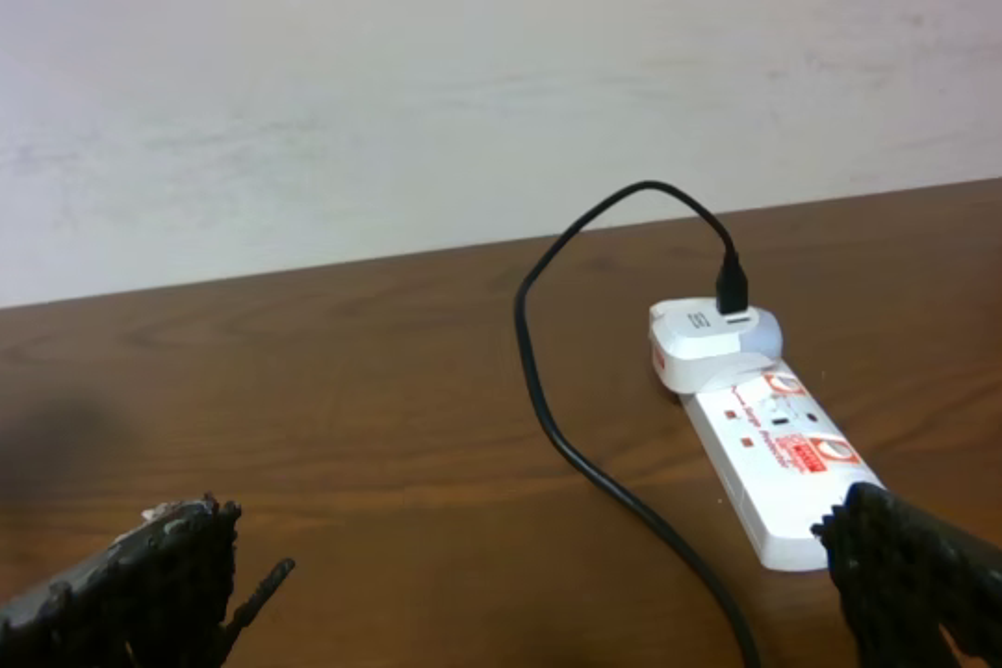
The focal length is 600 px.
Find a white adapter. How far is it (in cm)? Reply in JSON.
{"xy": [789, 464], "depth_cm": 28.9}
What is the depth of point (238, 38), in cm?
51.5
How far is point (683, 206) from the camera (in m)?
0.624
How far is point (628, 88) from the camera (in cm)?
55.9
